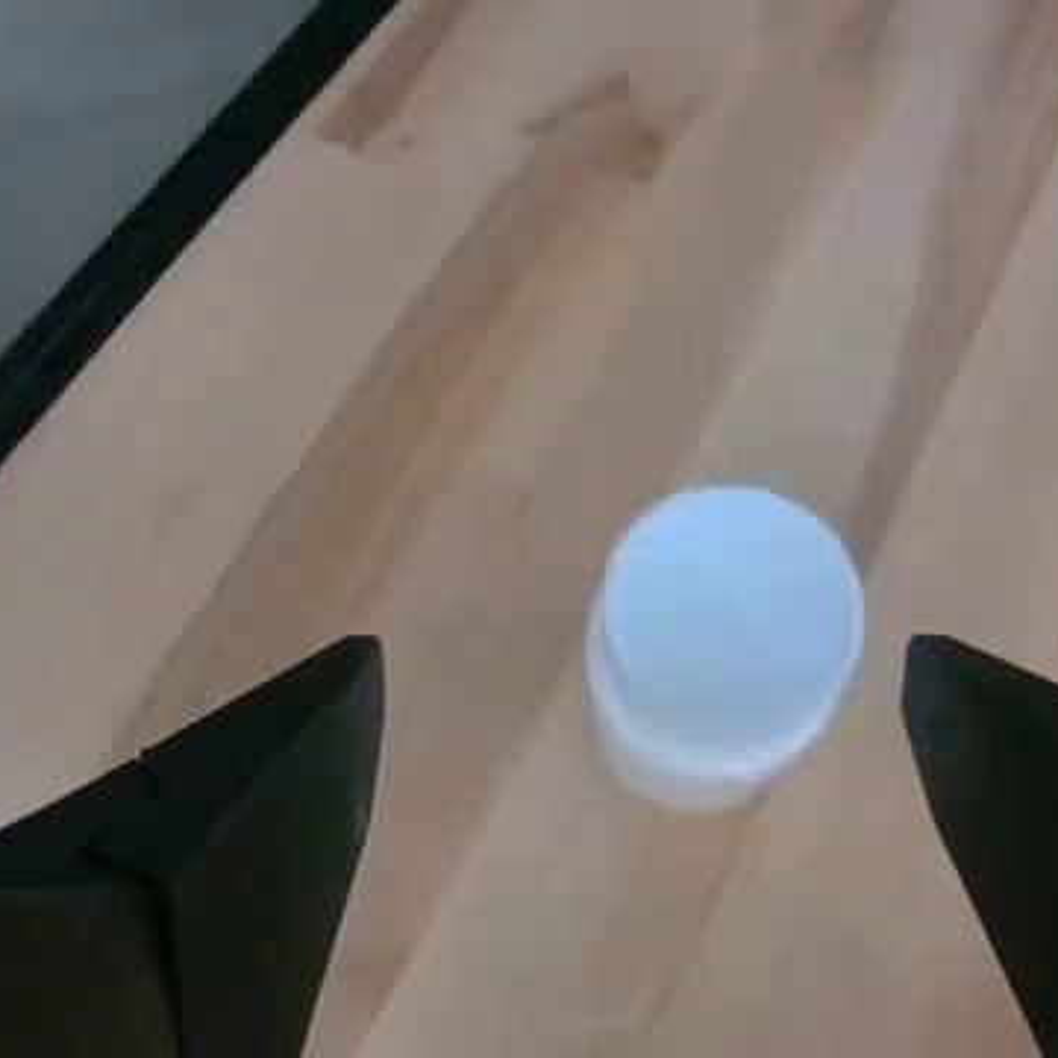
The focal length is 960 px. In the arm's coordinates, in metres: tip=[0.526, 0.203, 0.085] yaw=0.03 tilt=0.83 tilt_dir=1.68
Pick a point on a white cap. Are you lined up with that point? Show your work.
White cap: pixel (730, 606)
Where the gripper would land, going straight down: (669, 733)
Error right in the picture ≈ 0.009 m
Error up in the picture ≈ 0.017 m
Picture right, in the arm's axes = (cos(yaw), sin(yaw)) = (cos(0.03), sin(0.03)) = (1.000, 0.030)
Picture up, in the arm's axes = (-sin(yaw), cos(yaw)) = (-0.030, 1.000)
Move = error right · picture right + error up · picture up = 0.009 · (1.000, 0.030) + 0.017 · (-0.030, 1.000) = (0.008, 0.017) m
New position = tip + move = (0.526, 0.203) + (0.008, 0.017) = (0.534, 0.220) m
Length of the move = √(0.008² + 0.017²) = 0.019 m
Lined up (within 0.02 m)? 0.019 < 0.02, so yes
